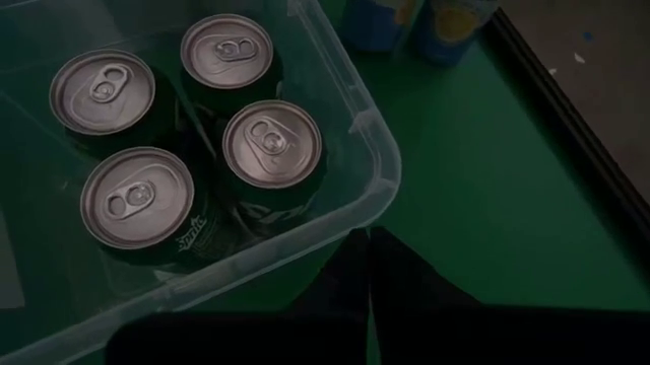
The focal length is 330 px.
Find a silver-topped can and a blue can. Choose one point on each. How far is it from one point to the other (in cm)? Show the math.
Silver-topped can: pixel (114, 100), depth: about 18.4 cm
Blue can: pixel (376, 21), depth: about 31.7 cm
Offset across the image: about 19.9 cm
Depth offset = 31.7 - 18.4 = 13.3 cm
Distance = sqrt(offset across the image^2 + depth offset^2) = sqrt(19.9^2 + 13.3^2) = 23.9 cm
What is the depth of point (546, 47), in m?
1.53
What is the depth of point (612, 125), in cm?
143.0
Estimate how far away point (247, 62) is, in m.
0.20
